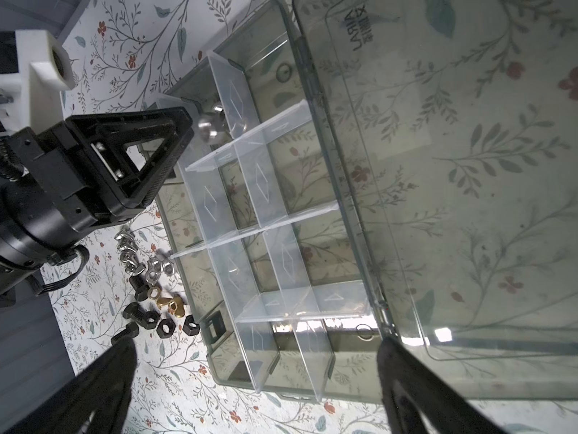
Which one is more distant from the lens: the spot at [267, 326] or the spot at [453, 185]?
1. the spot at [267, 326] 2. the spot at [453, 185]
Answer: 1. the spot at [267, 326]
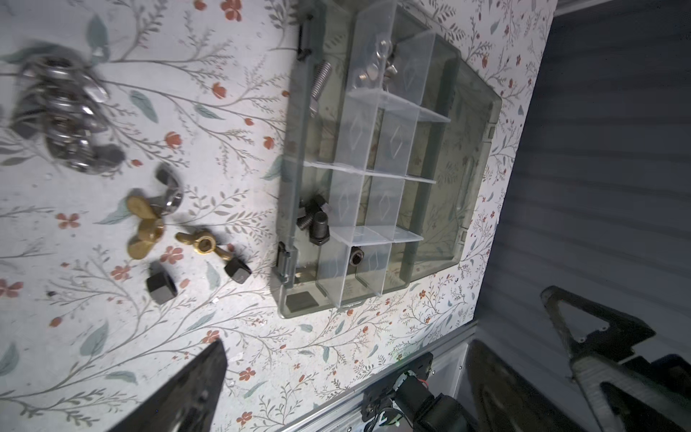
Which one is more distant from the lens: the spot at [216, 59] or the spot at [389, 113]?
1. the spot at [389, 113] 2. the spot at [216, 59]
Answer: 1. the spot at [389, 113]
